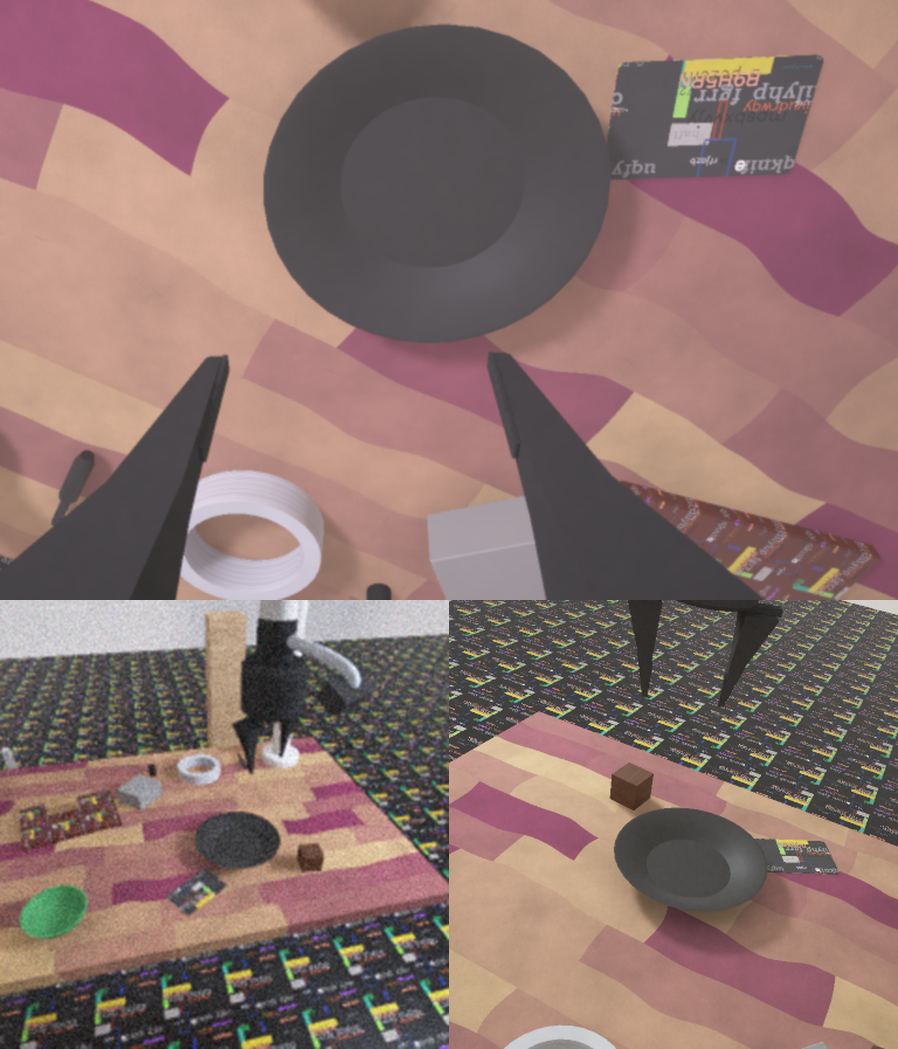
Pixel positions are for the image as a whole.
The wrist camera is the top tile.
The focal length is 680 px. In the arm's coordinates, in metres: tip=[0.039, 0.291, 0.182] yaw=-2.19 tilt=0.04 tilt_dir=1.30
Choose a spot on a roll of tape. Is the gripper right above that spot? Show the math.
Roll of tape: pixel (254, 572)
Spot straight below the gripper: (370, 130)
Offset right in the picture ≈ -0.079 m
Offset up in the picture ≈ -0.307 m
Picture right, in the arm's axes = (cos(yaw), sin(yaw)) = (cos(-2.19), sin(-2.19)) = (-0.580, -0.814)
Picture up, in the arm's axes = (-sin(yaw), cos(yaw)) = (0.814, -0.580)
Move = offset right · picture right + offset up · picture up = -0.079 · (-0.580, -0.814) + (-0.307) · (0.814, -0.580) = (-0.204, 0.242) m
Target = tip + move = (0.039, 0.291) + (-0.204, 0.242) = (-0.165, 0.533) m
Distance to move = √((-0.204)² + 0.242²) = 0.317 m
Lined up (within 0.02 m)? 0.317 ≥ 0.02, so no
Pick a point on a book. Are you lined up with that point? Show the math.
Book: pixel (766, 548)
Spot straight below the gripper: (370, 130)
Offset right in the picture ≈ 0.250 m
Offset up in the picture ≈ -0.271 m
Picture right, in the arm's axes = (cos(yaw), sin(yaw)) = (cos(-2.19), sin(-2.19)) = (-0.580, -0.814)
Picture up, in the arm's axes = (-sin(yaw), cos(yaw)) = (0.814, -0.580)
Move = offset right · picture right + offset up · picture up = 0.250 · (-0.580, -0.814) + (-0.271) · (0.814, -0.580) = (-0.366, -0.046) m
Target = tip + move = (0.039, 0.291) + (-0.366, -0.046) = (-0.327, 0.245) m
Distance to move = √((-0.366)² + (-0.046)²) = 0.369 m
Lined up (within 0.02 m)? 0.369 ≥ 0.02, so no
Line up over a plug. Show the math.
Plug: pixel (74, 483)
Spot straight below the gripper: (370, 130)
Offset right in the picture ≈ -0.182 m
Offset up in the picture ≈ -0.220 m
Picture right, in the arm's axes = (cos(yaw), sin(yaw)) = (cos(-2.19), sin(-2.19)) = (-0.580, -0.814)
Picture up, in the arm's axes = (-sin(yaw), cos(yaw)) = (0.814, -0.580)
Move = offset right · picture right + offset up · picture up = -0.182 · (-0.580, -0.814) + (-0.220) · (0.814, -0.580) = (-0.074, 0.276) m
Target = tip + move = (0.039, 0.291) + (-0.074, 0.276) = (-0.035, 0.567) m
Distance to move = √((-0.074)² + 0.276²) = 0.286 m
Lined up before the move (within 0.02 m)? 0.286 ≥ 0.02, so no
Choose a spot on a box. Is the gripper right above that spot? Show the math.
Box: pixel (485, 552)
Spot straight below the gripper: (370, 130)
Offset right in the picture ≈ 0.068 m
Offset up in the picture ≈ -0.247 m
Picture right, in the arm's axes = (cos(yaw), sin(yaw)) = (cos(-2.19), sin(-2.19)) = (-0.580, -0.814)
Picture up, in the arm's axes = (-sin(yaw), cos(yaw)) = (0.814, -0.580)
Move = offset right · picture right + offset up · picture up = 0.068 · (-0.580, -0.814) + (-0.247) · (0.814, -0.580) = (-0.240, 0.088) m
Target = tip + move = (0.039, 0.291) + (-0.240, 0.088) = (-0.201, 0.379) m
Distance to move = √((-0.240)² + 0.088²) = 0.256 m
Lined up (within 0.02 m)? 0.256 ≥ 0.02, so no
